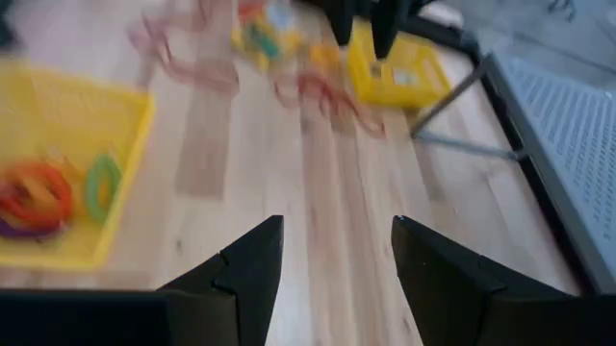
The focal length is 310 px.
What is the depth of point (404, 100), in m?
0.472
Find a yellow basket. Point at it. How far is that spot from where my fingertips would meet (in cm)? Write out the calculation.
Where the fingertips would meet: at (338, 227), depth ~ 10.9 cm
Yellow basket: at (414, 77), depth ~ 53.8 cm
Forward = object depth - fingertip depth = 53.8 - 10.9 = 42.9 cm
Right of the fingertips ~ 17.3 cm
Down from the fingertips ~ -18.6 cm
Total distance = sqrt(forward**2 + right**2 + down**2) = sqrt(42.9**2 + 17.3**2 + (-18.6)**2) = 49.9 cm
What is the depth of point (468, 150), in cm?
50.6
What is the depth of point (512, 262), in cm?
41.5
